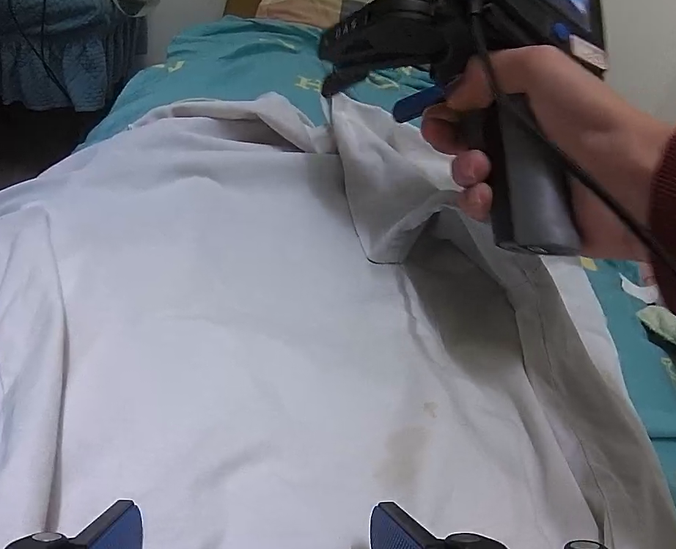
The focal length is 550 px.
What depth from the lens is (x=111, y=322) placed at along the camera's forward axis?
21.9cm

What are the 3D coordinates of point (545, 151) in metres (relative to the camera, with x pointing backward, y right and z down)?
(-0.240, 0.097, -0.060)

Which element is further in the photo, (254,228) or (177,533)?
(254,228)

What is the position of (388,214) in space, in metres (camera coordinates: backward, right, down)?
(-0.348, 0.033, -0.039)

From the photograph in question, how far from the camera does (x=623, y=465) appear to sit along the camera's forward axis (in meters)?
0.244

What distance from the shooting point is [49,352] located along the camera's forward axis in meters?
0.191

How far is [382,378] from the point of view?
24.5cm

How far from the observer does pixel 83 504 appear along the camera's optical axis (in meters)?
0.150

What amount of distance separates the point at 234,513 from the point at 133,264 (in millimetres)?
142

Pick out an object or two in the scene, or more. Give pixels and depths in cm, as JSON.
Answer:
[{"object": "white T-shirt", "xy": [238, 339], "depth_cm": 23.6}, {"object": "strip", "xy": [545, 339], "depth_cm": 30.0}]

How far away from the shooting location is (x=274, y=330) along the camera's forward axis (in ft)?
0.821

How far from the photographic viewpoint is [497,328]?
0.315 m

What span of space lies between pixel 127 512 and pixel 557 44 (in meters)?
0.284

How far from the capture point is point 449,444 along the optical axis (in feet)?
0.759

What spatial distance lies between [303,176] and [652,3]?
133.3 centimetres

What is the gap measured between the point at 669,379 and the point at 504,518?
12.97 inches

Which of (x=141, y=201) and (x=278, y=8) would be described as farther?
(x=278, y=8)

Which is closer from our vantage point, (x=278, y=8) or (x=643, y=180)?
(x=643, y=180)
